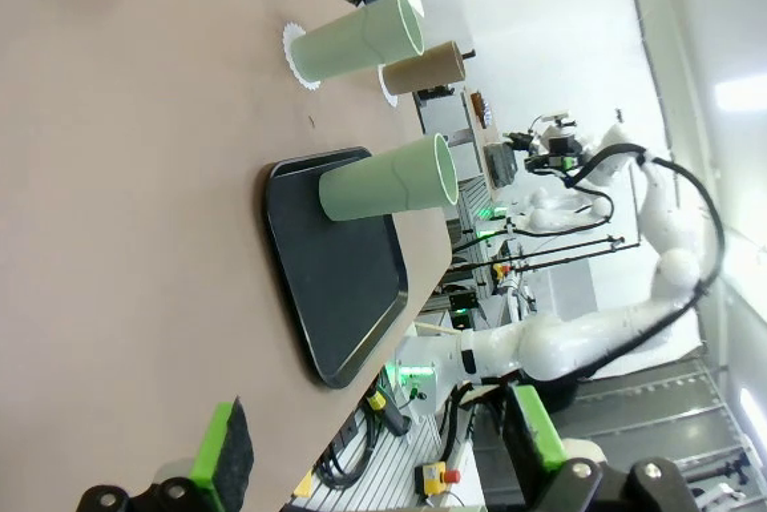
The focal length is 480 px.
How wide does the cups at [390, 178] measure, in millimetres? 72 millimetres
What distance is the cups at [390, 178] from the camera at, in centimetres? 54.6 centimetres
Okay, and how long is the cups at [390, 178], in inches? 6.7 inches
